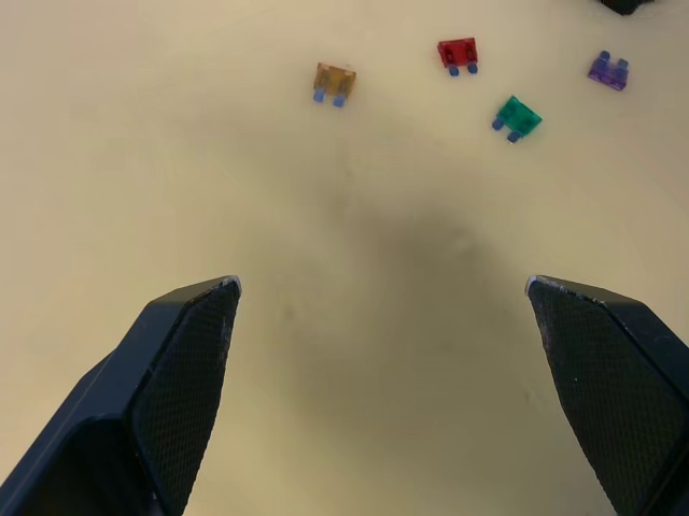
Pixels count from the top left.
Prompt: Depth to the point at (568, 306), please. Use centimeters. Round it.
Response: 9 cm

Prompt: The point at (482, 65) is how far from the camera in centimeters? Round it.
Response: 21 cm

Prompt: If you measured from the camera, would the point at (467, 73) or the point at (148, 479) be closer?
Response: The point at (148, 479)

Prompt: Say the depth of the point at (213, 333). Use centimeters. Round it.
Response: 9 cm

Prompt: Tell me how far into the scene the point at (467, 254) sits, measured from the camera. Use centimeters. Round it.
Response: 18 cm

Prompt: distance from camera to the point at (199, 291) in centimeters? Round it.
Response: 8 cm

